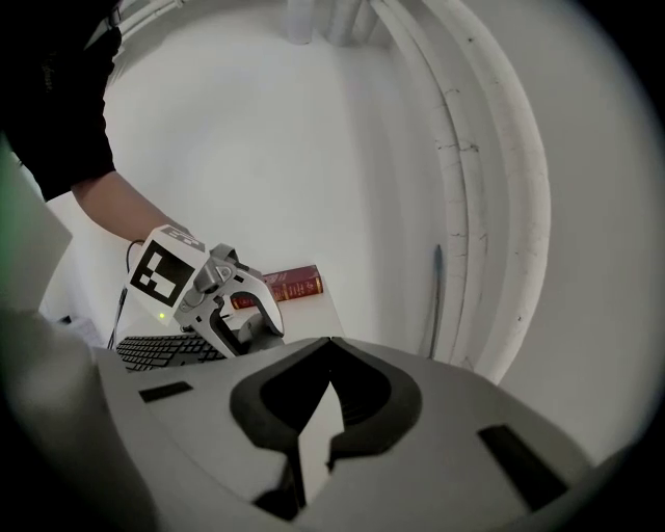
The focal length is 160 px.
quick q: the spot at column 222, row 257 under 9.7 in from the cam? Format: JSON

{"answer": true}

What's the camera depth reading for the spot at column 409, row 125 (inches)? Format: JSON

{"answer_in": 20.6}

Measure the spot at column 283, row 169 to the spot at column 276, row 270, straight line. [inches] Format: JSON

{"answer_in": 14.8}

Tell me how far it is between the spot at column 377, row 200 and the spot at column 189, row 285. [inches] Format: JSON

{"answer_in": 24.4}

